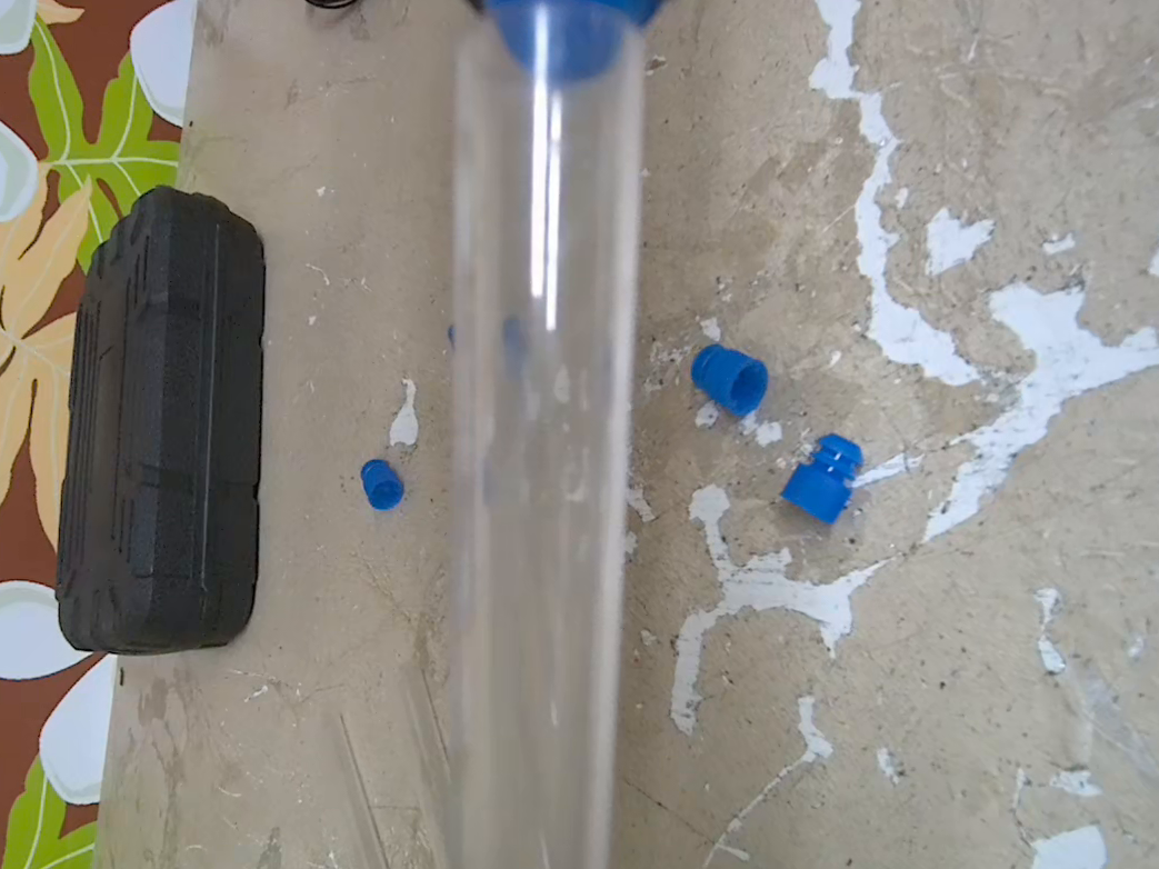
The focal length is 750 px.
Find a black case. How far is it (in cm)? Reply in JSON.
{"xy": [159, 499], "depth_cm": 38.7}
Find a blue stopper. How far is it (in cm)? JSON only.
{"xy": [819, 490], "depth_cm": 19.9}
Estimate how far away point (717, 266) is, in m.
0.243
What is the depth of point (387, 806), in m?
0.325
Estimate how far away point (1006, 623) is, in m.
0.178
